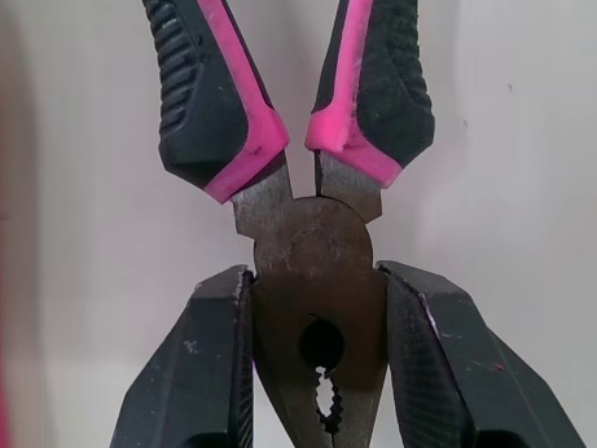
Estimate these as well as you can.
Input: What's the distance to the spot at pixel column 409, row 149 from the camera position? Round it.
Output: 0.09 metres
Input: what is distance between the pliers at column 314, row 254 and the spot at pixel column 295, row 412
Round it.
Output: 0.03 metres
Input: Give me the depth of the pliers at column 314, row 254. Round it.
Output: 0.09 metres
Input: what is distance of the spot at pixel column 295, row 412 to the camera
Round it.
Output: 0.09 metres
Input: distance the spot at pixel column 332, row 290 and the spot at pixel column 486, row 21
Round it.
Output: 0.07 metres
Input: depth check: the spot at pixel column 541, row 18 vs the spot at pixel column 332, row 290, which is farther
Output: the spot at pixel column 541, row 18
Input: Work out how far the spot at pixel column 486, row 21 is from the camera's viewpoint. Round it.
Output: 0.12 metres
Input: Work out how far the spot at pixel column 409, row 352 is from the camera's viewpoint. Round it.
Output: 0.08 metres
